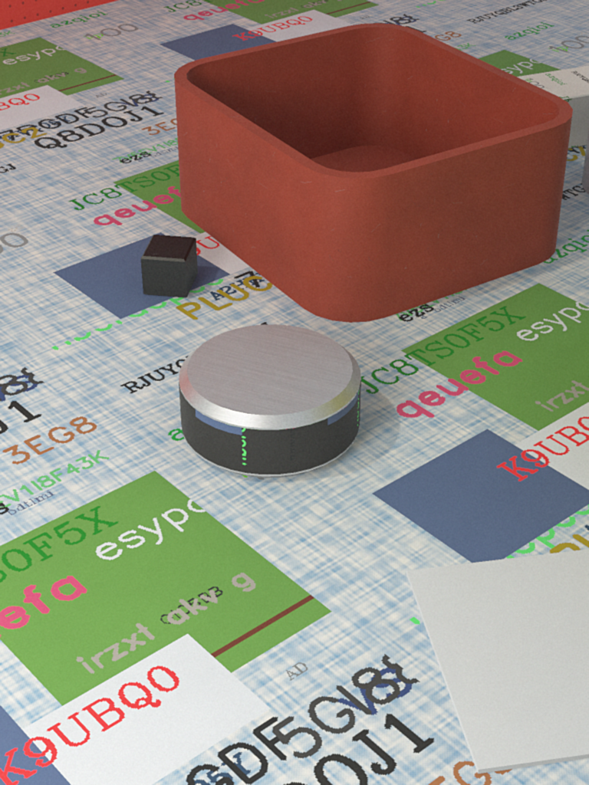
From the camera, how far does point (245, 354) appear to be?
629 mm

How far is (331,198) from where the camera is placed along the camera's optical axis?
2.236 ft

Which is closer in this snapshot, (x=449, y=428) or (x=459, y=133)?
(x=449, y=428)

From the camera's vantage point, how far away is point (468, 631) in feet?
1.72

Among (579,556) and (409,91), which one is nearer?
(579,556)

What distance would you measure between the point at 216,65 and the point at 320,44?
0.08 meters

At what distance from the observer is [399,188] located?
68.4cm

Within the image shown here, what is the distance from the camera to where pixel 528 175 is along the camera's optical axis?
73.3cm

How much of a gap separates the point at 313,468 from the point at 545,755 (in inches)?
7.17

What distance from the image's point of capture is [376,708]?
49.3 cm

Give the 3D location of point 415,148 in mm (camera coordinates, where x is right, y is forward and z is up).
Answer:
(80, 883, 162)

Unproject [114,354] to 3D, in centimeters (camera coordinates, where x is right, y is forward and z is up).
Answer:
(-9.4, 69.4, 2.0)

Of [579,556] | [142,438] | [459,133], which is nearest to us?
[579,556]

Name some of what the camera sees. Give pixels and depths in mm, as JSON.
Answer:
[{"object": "block", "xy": [169, 266], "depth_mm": 731}]

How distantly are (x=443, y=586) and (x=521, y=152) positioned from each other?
0.28 metres

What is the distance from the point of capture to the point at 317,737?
48.2 cm

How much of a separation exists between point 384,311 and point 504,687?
0.893ft

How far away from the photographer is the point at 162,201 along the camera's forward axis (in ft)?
2.76
